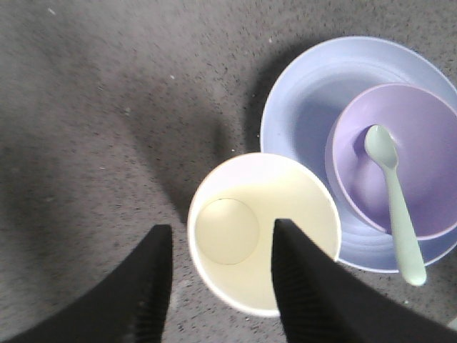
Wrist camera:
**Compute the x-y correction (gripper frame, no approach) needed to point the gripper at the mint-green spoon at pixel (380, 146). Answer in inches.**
right 6 inches, down 2 inches

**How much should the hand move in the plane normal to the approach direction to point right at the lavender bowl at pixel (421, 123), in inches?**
right 7 inches, down 1 inch

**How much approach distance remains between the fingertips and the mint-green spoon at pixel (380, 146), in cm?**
21 centimetres

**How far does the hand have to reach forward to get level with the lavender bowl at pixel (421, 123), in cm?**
21 centimetres

